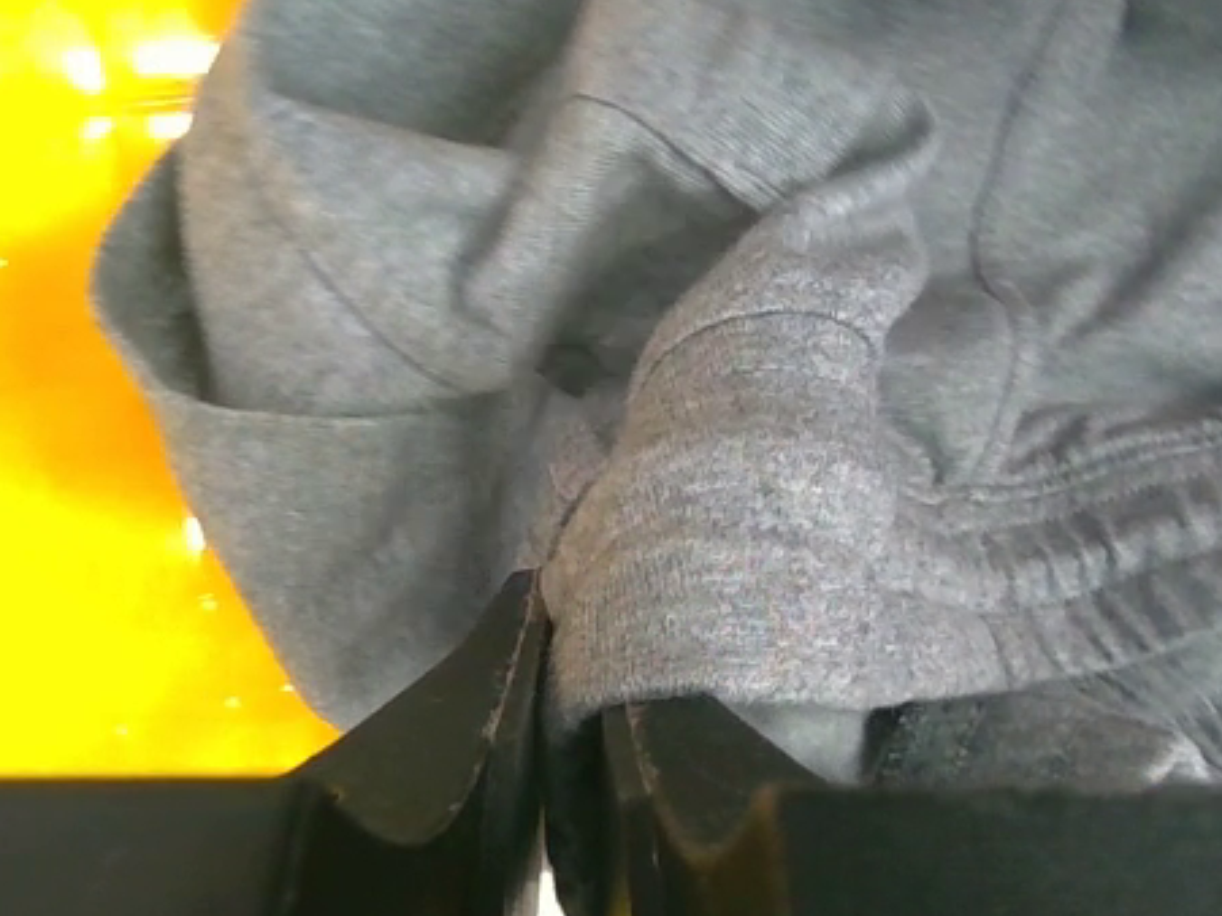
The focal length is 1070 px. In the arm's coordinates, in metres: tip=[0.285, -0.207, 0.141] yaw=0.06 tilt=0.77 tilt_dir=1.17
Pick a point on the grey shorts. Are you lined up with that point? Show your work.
Grey shorts: pixel (816, 356)
Spot straight below the gripper: (498, 548)
Offset right in the image ≈ 0.027 m
Offset up in the image ≈ 0.035 m
Image right, in the arm's axes = (cos(yaw), sin(yaw)) = (cos(0.06), sin(0.06)) = (0.998, 0.060)
Image up, in the arm's axes = (-sin(yaw), cos(yaw)) = (-0.060, 0.998)
Move = offset right × image right + offset up × image up = 0.027 × (0.998, 0.060) + 0.035 × (-0.060, 0.998) = (0.025, 0.037) m
Goal = tip + move = (0.285, -0.207) + (0.025, 0.037) = (0.310, -0.170) m
Length of the move = √(0.025² + 0.037²) = 0.045 m
Lined up (within 0.02 m)? 0.045 ≥ 0.02, so no
